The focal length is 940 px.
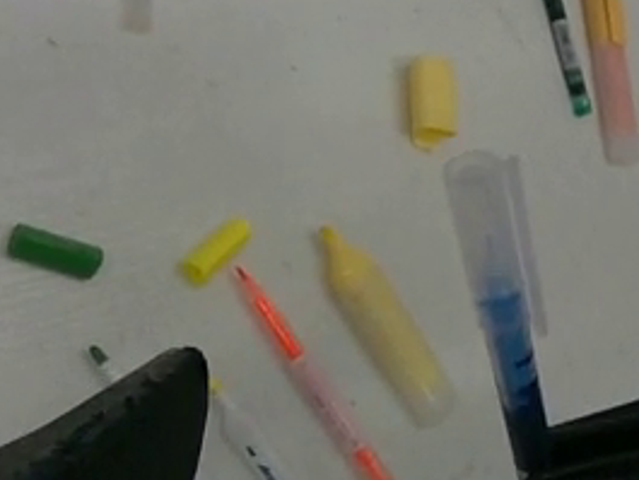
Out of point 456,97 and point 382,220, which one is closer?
point 382,220

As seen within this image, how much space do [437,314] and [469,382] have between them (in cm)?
3.7

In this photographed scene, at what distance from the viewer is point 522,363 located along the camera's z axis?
198mm

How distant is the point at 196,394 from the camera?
0.476 feet

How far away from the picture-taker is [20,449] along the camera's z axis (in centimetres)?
10.7

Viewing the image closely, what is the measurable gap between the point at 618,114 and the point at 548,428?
390 millimetres

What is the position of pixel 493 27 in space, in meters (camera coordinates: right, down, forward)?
(0.098, -0.120, 0.520)

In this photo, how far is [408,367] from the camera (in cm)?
42.8

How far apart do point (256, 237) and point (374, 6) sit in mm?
143

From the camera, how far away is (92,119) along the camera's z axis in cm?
38.2

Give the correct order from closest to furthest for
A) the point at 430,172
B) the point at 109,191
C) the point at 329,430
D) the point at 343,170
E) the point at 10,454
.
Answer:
the point at 10,454
the point at 109,191
the point at 329,430
the point at 343,170
the point at 430,172

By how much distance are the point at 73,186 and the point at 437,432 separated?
0.638 feet

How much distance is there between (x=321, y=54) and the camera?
1.476 ft

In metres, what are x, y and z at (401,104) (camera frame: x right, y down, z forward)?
(0.041, -0.068, 0.470)

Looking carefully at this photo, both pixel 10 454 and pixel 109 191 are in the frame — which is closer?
pixel 10 454

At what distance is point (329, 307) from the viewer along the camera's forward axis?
42.2 cm

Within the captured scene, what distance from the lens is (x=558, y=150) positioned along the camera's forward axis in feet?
1.739
